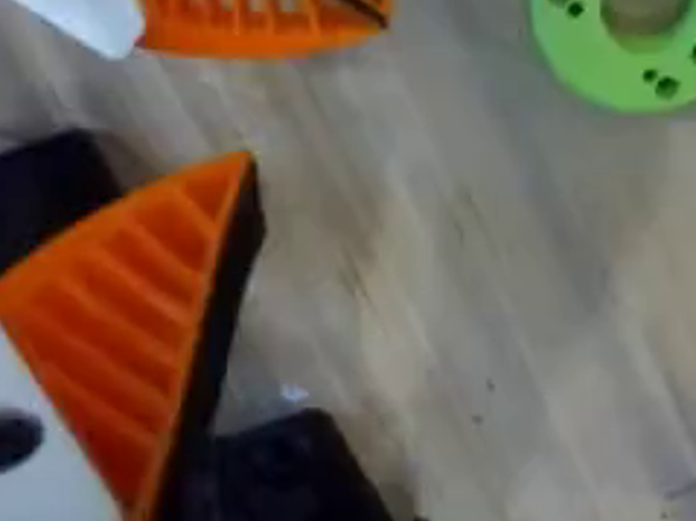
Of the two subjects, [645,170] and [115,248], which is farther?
[645,170]

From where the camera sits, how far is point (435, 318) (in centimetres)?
49.1

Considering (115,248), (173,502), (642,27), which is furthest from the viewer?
(642,27)

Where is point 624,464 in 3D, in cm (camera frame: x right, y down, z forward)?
(13.7, 10.1, 52.4)

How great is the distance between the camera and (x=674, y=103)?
15.97 inches

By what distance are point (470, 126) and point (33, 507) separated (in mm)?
344

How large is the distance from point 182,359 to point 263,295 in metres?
0.350

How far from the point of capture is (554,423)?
0.515 m

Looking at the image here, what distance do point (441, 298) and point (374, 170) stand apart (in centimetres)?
7.0

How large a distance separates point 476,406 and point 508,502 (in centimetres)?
6.2

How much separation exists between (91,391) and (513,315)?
0.364 meters

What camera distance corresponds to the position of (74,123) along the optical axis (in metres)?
0.460

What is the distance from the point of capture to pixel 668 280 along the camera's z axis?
46.9 cm

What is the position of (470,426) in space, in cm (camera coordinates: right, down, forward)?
(6.0, 8.0, 52.0)

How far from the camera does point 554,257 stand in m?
0.468

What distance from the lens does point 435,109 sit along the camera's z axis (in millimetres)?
438

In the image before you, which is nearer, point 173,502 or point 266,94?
point 173,502

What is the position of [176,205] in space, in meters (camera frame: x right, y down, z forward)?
(-0.026, -0.009, 0.168)

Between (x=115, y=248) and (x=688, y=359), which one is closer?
(x=115, y=248)

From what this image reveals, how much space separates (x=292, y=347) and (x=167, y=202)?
1.120 feet

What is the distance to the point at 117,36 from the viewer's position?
239 mm

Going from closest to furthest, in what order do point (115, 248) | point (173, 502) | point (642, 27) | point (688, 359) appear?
point (173, 502) → point (115, 248) → point (642, 27) → point (688, 359)

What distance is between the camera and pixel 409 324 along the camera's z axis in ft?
1.617
